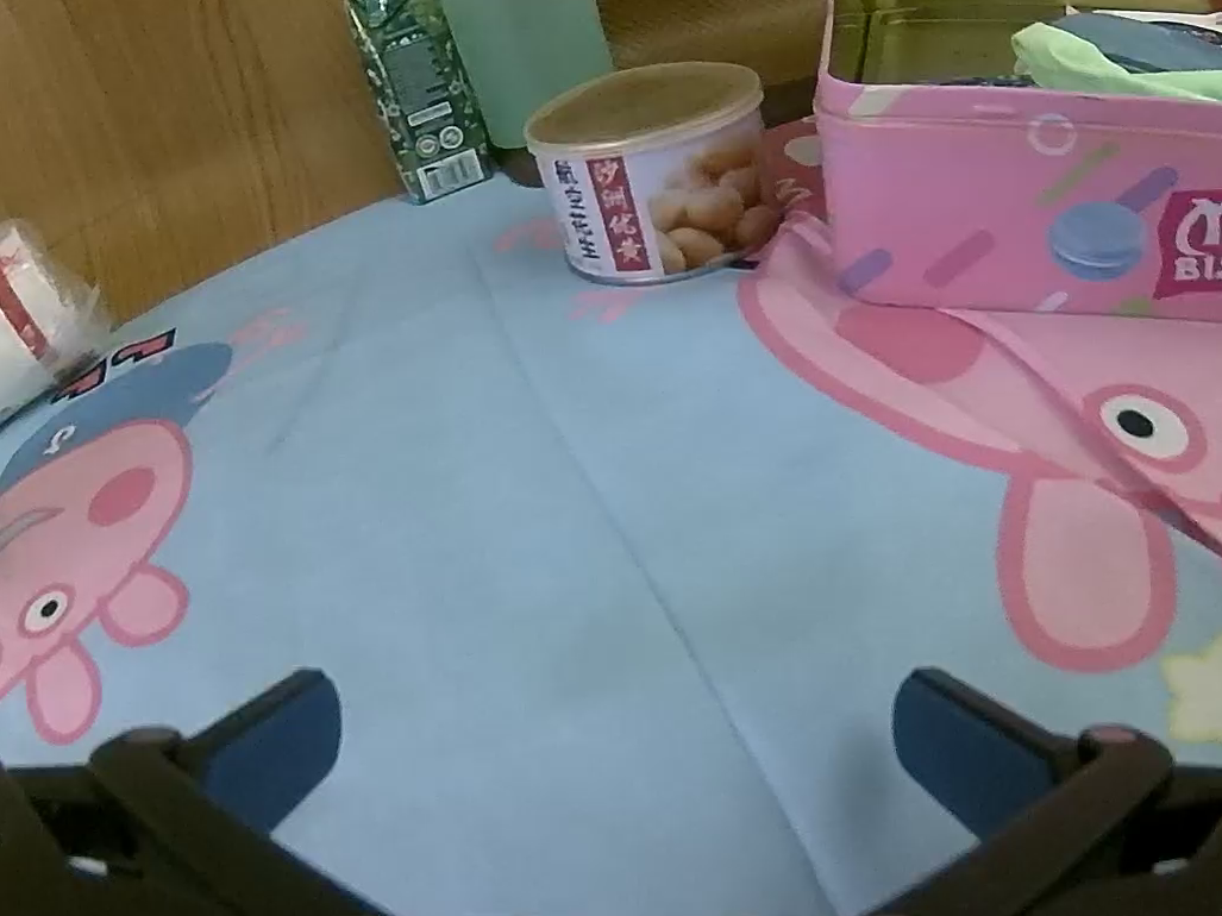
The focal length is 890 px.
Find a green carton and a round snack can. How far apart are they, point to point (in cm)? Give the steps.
Green carton: pixel (418, 77), depth ≈ 41.1 cm
Round snack can: pixel (650, 173), depth ≈ 27.4 cm
Offset in the image plane ≈ 15.4 cm
Depth offset = 41.1 − 27.4 = 13.7 cm
Total distance = √(offset in the image plane² + depth offset²) = √(15.4² + 13.7²) = 20.6 cm
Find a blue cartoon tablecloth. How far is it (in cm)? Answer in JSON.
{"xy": [549, 464], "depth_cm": 23.8}
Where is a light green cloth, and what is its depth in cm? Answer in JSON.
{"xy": [1079, 63], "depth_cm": 23.5}
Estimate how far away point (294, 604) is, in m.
0.219
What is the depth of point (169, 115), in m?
0.426
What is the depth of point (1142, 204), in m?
0.205
